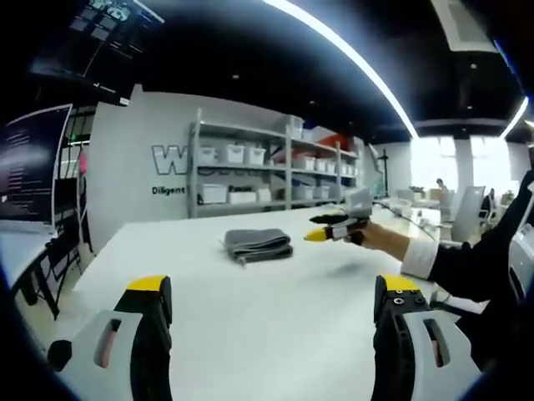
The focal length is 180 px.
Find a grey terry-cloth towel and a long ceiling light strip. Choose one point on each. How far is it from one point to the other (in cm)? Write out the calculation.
Grey terry-cloth towel: pixel (247, 246), depth: about 46.4 cm
Long ceiling light strip: pixel (375, 78), depth: about 182.1 cm
Offset in the image plane: about 251.6 cm
Depth offset = 182.1 - 46.4 = 135.7 cm
Straight-line distance = sqrt(offset in the image plane^2 + depth offset^2) = sqrt(251.6^2 + 135.7^2) = 285.9 cm
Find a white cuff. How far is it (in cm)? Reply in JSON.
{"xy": [415, 262], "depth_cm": 28.6}
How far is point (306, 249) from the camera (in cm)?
56.0
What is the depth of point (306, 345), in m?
0.17
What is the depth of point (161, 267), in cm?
37.3
